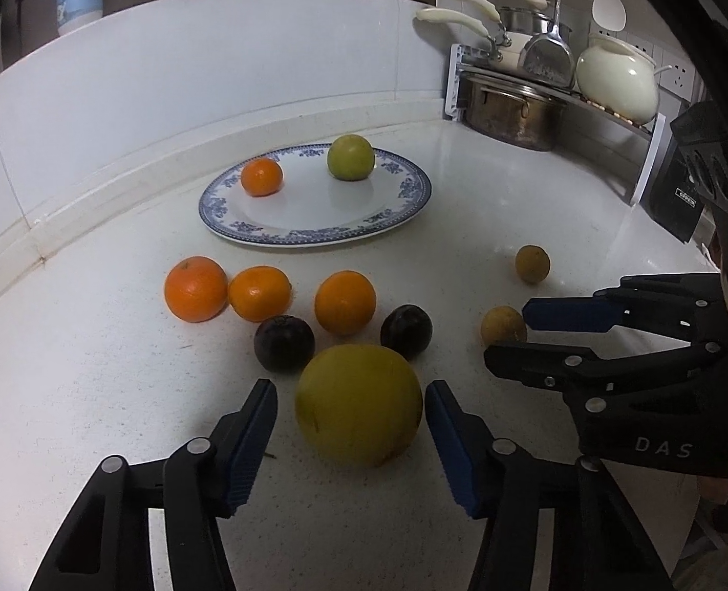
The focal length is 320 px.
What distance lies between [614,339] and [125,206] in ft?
1.599

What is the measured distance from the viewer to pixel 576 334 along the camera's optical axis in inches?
6.71

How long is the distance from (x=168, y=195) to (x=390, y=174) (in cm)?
25.5

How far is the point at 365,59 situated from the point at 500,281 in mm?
409

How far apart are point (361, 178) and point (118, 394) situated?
27.8 centimetres

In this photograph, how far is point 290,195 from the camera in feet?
0.913

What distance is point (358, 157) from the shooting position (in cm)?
28.3

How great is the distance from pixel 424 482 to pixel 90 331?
23.2 cm

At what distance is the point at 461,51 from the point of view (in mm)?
433

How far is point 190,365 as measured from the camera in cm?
14.9

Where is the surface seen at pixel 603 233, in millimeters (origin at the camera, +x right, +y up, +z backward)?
(270, 72, -272)

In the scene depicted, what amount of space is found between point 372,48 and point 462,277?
1.356ft

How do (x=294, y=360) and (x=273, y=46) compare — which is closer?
(x=294, y=360)

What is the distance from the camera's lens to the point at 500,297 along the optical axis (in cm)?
19.3

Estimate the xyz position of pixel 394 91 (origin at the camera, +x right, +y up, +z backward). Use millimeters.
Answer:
(57, 353, -458)

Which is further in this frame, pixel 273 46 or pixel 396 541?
pixel 273 46

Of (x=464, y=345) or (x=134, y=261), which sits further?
(x=134, y=261)

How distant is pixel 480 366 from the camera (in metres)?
0.155

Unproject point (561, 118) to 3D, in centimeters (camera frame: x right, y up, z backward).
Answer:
(36.9, 32.9, -42.6)

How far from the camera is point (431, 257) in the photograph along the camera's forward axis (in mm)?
220

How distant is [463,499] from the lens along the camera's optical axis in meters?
0.066

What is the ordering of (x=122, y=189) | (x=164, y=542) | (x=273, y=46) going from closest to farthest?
(x=164, y=542)
(x=122, y=189)
(x=273, y=46)

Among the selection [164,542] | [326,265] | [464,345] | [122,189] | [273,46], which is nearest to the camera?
[164,542]
